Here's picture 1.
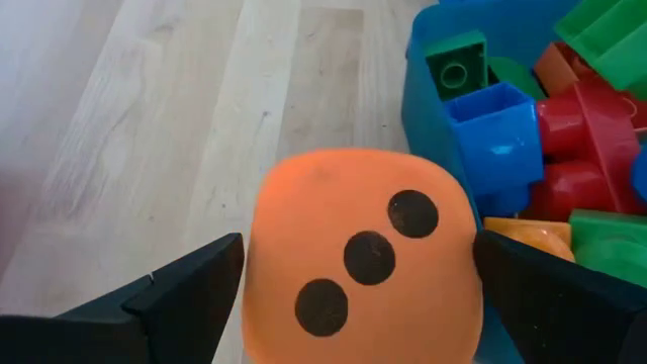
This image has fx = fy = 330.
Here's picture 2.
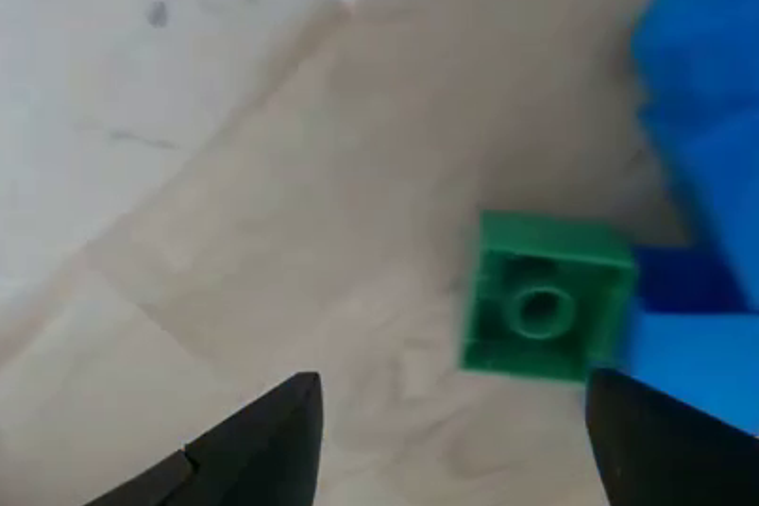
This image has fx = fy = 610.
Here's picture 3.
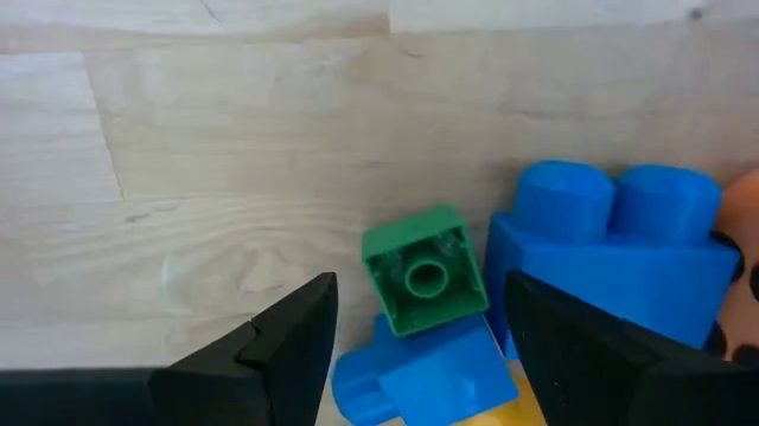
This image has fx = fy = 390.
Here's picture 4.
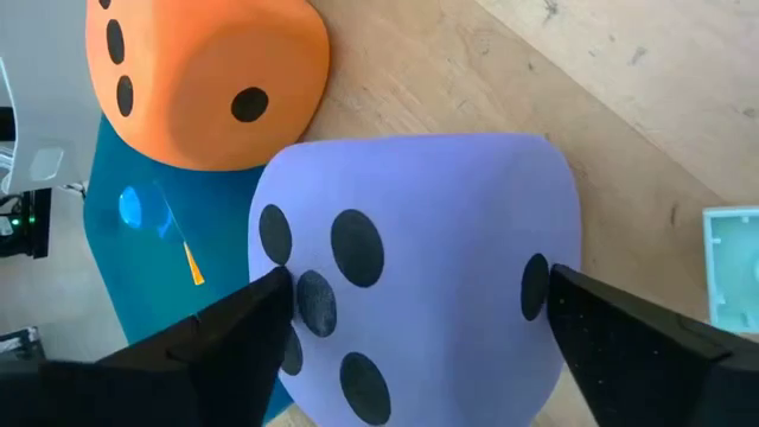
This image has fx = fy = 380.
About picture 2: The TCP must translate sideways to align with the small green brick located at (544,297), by 0.022 m right.
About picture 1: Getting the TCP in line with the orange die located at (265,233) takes 0.030 m left and 0.005 m up.
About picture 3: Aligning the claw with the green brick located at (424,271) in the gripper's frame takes 0.002 m right and 0.000 m up.
